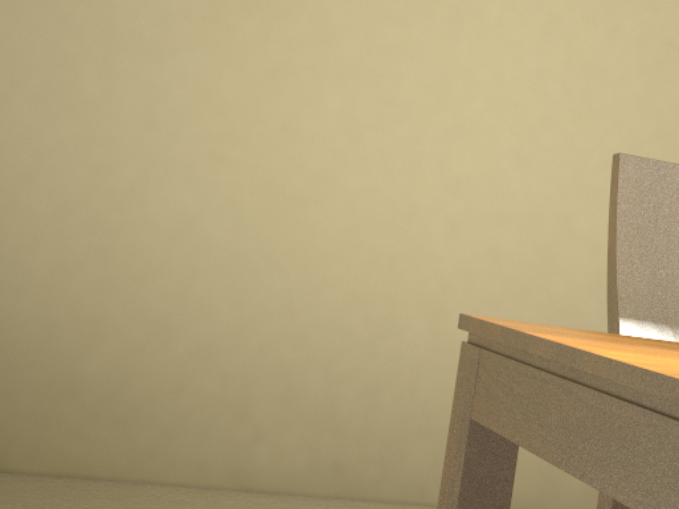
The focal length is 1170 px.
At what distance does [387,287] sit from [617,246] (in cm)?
248

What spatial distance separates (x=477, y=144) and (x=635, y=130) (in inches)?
23.9

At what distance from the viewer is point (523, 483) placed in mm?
4090

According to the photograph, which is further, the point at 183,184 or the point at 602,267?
the point at 602,267

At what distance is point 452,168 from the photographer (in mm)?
3987

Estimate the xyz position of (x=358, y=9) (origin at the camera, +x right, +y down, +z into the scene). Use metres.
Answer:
(0.06, -0.82, 3.89)

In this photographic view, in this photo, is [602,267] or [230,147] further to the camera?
[602,267]

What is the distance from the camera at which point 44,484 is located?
12.0 ft

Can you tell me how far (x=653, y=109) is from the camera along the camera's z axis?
163 inches

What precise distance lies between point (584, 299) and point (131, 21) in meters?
1.80

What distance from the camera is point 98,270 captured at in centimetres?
377

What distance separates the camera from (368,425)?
3.97 m

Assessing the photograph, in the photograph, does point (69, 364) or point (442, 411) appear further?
point (442, 411)

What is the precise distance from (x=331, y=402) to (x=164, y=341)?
1.90 ft

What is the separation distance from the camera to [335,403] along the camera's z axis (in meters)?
3.94

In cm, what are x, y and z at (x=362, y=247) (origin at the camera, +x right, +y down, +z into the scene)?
(8, -2, 394)

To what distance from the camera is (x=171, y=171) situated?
3796 millimetres

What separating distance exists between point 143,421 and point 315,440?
55cm

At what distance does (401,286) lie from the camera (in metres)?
3.97

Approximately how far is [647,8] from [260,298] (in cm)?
173

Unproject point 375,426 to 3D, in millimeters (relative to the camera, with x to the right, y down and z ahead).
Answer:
(122, 573, 3973)
